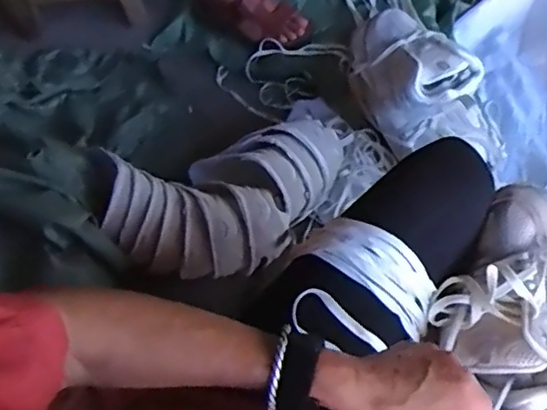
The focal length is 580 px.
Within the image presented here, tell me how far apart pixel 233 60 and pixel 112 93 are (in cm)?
30.9

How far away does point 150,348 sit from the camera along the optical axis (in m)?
0.388

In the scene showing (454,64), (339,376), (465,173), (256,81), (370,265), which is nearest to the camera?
(339,376)

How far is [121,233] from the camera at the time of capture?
3.336 ft

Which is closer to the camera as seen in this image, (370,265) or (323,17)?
(370,265)

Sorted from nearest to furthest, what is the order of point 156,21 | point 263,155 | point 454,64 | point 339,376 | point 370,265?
point 339,376 < point 370,265 < point 454,64 < point 263,155 < point 156,21

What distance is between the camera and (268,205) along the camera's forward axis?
1.000 meters

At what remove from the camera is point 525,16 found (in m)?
1.379

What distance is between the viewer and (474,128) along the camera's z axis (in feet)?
3.433

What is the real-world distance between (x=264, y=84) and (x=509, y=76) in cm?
54.6

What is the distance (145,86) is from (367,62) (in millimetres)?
607

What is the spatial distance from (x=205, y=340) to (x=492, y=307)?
28.2cm

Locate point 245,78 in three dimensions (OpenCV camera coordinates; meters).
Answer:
(-0.067, -0.302, 1.383)

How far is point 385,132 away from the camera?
3.588ft

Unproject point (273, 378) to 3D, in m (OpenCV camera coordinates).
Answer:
(0.000, 0.115, 0.383)

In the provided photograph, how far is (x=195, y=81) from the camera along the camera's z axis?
1.419m

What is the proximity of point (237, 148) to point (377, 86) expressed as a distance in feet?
0.939

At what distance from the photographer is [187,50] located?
144.5 centimetres

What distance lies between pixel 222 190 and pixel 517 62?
2.407 ft

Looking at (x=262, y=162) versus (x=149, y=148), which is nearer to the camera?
(x=262, y=162)

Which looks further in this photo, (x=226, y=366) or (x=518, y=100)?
(x=518, y=100)

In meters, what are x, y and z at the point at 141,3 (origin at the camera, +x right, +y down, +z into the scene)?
(-0.362, -0.556, 1.591)

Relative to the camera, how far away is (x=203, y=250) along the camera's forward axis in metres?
1.029
